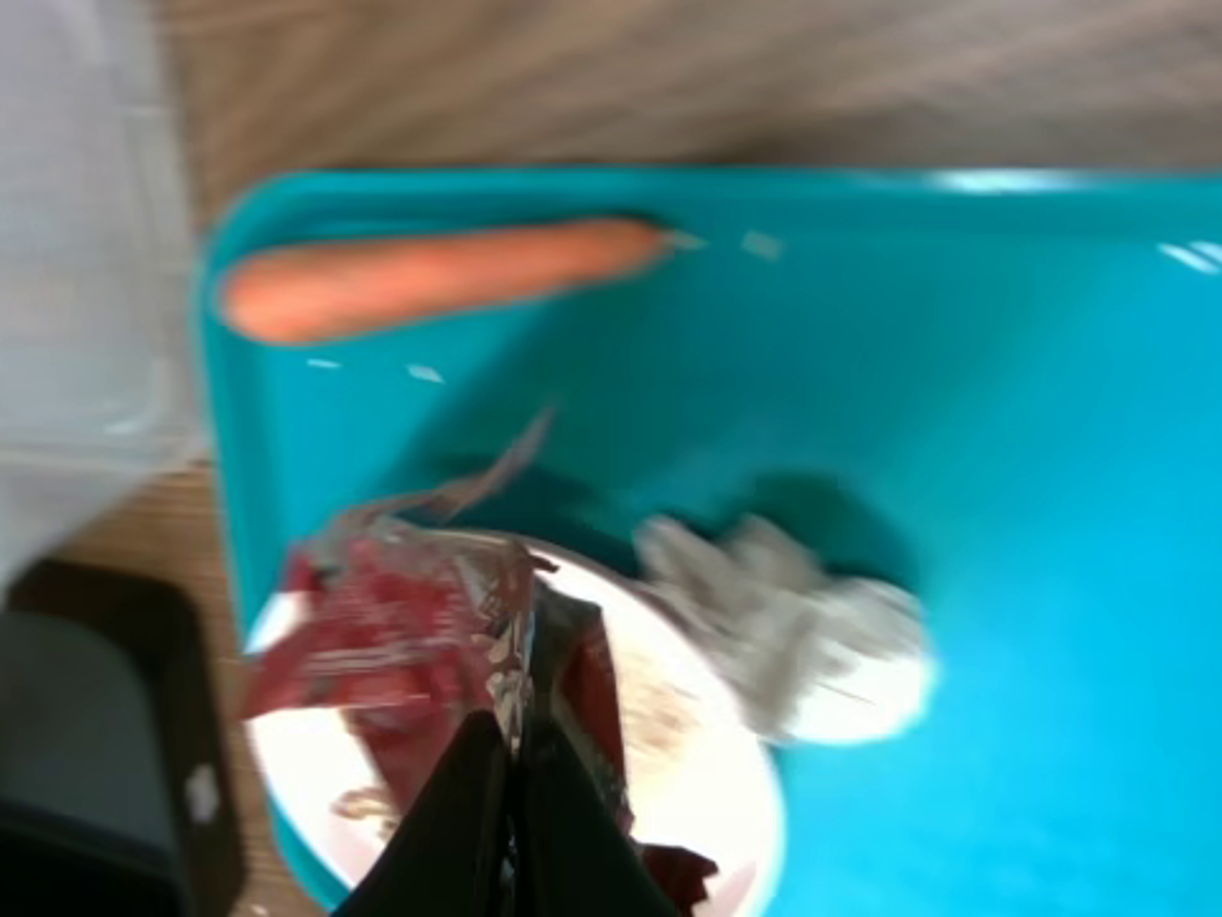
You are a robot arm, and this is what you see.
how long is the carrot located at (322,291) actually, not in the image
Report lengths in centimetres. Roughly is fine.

12 cm

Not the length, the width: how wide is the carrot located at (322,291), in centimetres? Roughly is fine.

2 cm

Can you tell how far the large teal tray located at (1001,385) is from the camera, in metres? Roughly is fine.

0.20 m

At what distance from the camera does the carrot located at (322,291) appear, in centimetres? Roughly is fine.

23 cm

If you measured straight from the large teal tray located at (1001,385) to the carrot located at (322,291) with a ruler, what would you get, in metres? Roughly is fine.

0.18 m

